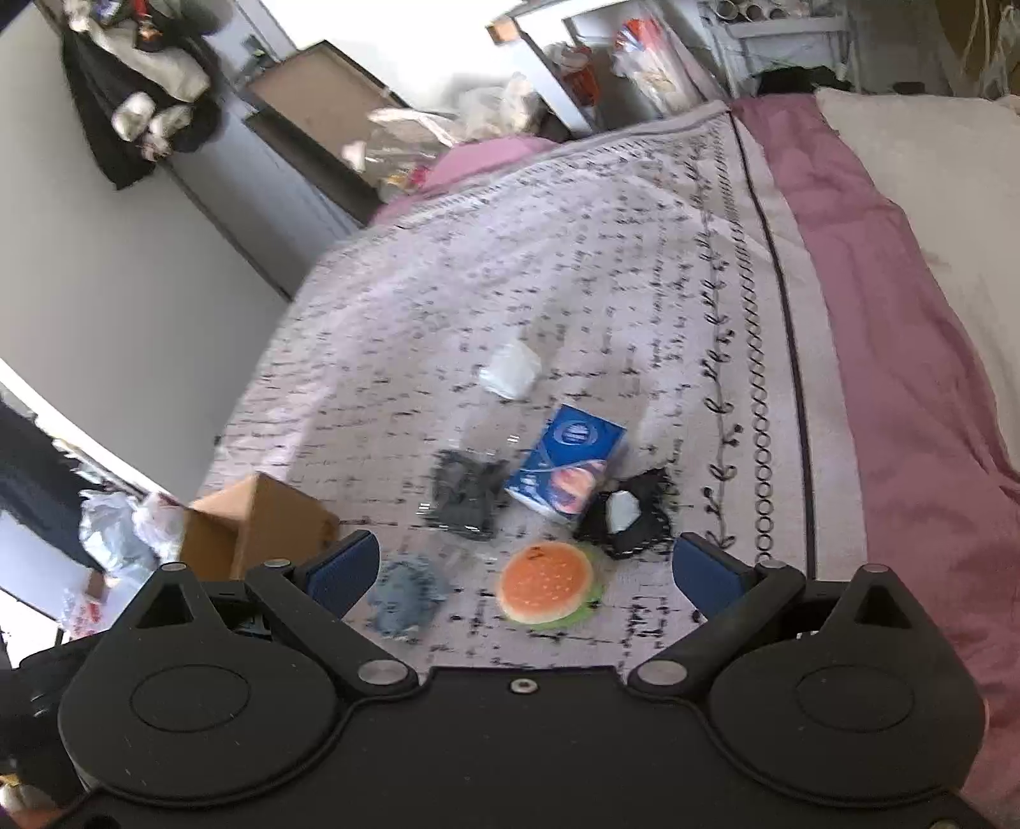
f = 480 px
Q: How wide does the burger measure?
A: 61 mm
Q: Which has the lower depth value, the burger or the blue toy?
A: the burger
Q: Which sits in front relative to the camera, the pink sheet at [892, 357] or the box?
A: the pink sheet
